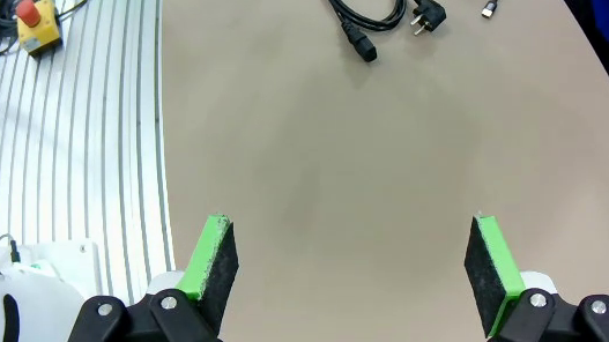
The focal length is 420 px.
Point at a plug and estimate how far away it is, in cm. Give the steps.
Position in the image: (430, 13)
Edge pixels: (413, 13), (445, 18)
Apparent size = √((445 − 413)² + (18 − 13)²) = 32 px
Physical size ≈ 4.1 cm
Depth = focal length × physical size / apparent size = 420 × 4.1 / 32 = 53.8 cm
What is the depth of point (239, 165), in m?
0.414
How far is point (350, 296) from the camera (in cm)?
36.5
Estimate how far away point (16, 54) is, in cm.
61.9
